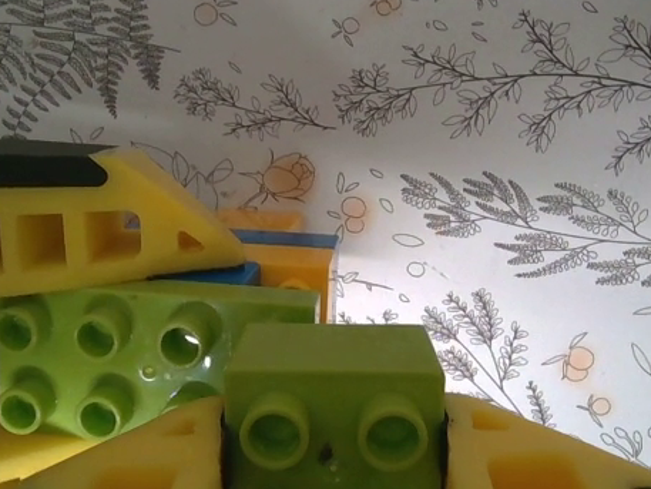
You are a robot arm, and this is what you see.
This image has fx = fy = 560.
From the viewpoint of this photo, the blue brick seen at (285, 243) is 5.9 inches away.
From the viewpoint of this photo, the green square brick seen at (332, 422) is 3.2 inches away.
From the viewpoint of this photo, point (589, 167) is 7.6 inches away.
